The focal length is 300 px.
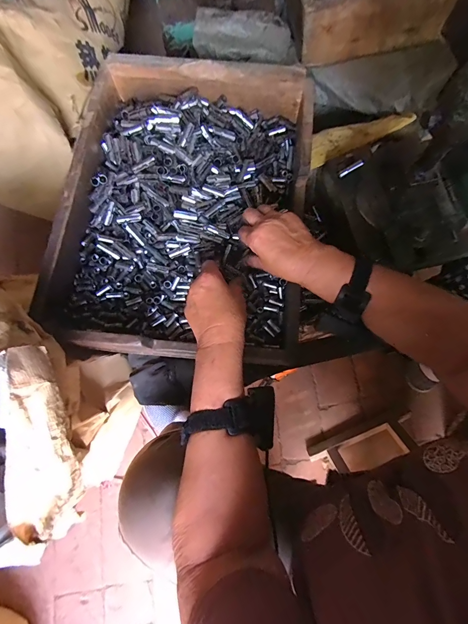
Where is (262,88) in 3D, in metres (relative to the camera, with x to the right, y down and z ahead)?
(0.044, -0.354, 0.481)

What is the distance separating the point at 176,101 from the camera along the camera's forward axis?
47.8cm

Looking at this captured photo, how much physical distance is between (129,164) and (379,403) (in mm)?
785

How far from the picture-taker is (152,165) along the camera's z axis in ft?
1.527

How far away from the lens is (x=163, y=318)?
1.497ft

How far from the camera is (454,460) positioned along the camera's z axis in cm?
29.3

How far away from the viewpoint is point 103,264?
467 mm

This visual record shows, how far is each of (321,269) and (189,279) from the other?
0.211 m

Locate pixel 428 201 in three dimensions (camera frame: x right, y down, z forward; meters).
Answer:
(0.296, -0.168, 0.463)

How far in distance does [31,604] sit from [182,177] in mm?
974

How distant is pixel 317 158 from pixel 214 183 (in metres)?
0.212

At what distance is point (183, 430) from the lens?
0.330 m

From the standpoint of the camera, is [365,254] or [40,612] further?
[40,612]

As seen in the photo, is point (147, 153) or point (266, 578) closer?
point (266, 578)

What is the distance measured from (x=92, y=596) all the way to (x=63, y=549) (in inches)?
4.76

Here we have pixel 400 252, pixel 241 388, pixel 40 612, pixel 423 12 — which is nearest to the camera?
pixel 241 388

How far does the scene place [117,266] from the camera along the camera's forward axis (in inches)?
18.60

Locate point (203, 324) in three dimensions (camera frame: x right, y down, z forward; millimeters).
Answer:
(-37, 15, 365)

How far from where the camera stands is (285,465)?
766 millimetres

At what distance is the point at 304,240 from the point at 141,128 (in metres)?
0.306

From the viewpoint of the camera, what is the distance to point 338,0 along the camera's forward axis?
0.508m

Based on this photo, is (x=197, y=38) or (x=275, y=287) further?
(x=197, y=38)

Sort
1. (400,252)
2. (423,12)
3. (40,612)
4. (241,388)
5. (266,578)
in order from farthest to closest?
1. (40,612)
2. (423,12)
3. (400,252)
4. (241,388)
5. (266,578)
